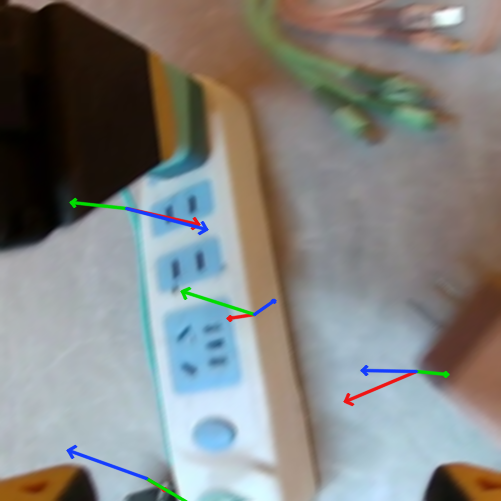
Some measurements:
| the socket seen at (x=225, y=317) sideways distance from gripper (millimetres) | 15 to the left |
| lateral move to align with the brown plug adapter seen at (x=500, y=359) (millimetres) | 70 to the right |
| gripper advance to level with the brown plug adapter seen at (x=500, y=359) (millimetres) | 41 |
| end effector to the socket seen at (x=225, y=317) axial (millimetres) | 90 |
